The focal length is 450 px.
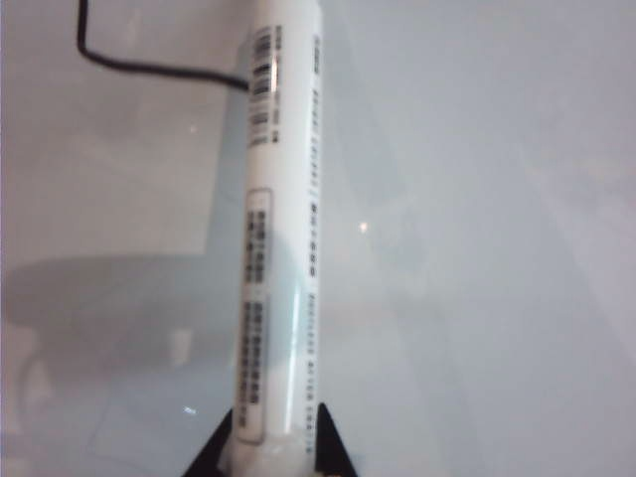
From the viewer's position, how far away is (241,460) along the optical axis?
79 mm

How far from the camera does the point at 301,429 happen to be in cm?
8.2

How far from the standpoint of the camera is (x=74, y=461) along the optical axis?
247mm

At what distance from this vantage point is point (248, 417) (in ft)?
0.264

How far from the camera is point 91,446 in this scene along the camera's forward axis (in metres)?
0.237

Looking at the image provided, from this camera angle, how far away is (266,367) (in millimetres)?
81

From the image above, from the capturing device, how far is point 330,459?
81mm
